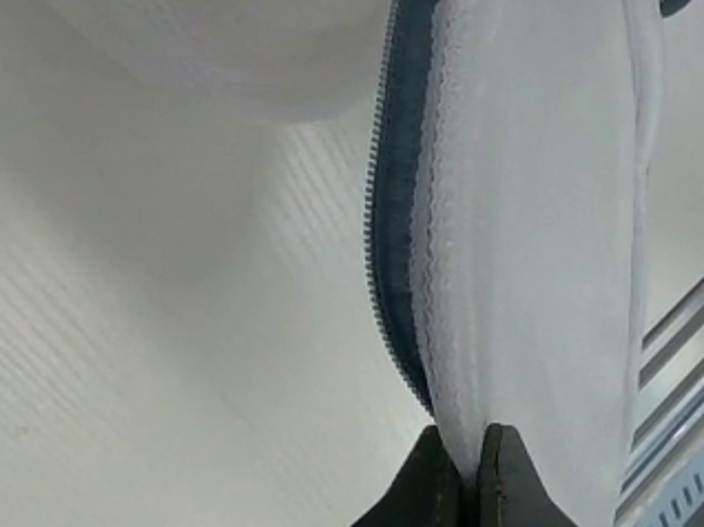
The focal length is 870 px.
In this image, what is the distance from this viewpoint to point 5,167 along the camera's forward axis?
26.7cm

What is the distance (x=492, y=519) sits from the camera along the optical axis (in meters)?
0.10

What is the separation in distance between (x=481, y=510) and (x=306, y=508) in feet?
0.84

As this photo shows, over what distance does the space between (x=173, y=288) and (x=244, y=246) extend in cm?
2.8

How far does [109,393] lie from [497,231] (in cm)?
18.7

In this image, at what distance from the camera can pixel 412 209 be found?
0.13 meters

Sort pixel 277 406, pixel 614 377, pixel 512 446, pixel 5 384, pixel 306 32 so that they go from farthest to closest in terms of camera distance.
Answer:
pixel 277 406
pixel 306 32
pixel 5 384
pixel 614 377
pixel 512 446

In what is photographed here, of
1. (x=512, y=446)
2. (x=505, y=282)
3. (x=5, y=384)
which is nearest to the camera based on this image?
(x=512, y=446)

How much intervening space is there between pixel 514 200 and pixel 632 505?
0.36 m

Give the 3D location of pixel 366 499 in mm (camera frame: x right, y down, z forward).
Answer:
(6, 100, 361)

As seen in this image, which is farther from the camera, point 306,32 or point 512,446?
point 306,32

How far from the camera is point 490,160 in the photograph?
0.465 ft

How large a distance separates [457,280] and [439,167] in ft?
0.05

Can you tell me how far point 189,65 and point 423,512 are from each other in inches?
8.57

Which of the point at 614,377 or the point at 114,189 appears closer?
the point at 614,377

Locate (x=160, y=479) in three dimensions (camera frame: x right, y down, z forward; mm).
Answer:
(-67, 77, 311)

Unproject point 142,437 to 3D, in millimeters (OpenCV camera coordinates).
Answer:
(-71, 60, 305)

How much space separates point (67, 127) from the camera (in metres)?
0.27

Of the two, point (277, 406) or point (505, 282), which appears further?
point (277, 406)

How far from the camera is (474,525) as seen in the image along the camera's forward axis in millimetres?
102

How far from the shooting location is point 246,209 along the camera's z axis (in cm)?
30.8

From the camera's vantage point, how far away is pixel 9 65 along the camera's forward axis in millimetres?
263

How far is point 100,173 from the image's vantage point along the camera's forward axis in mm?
281
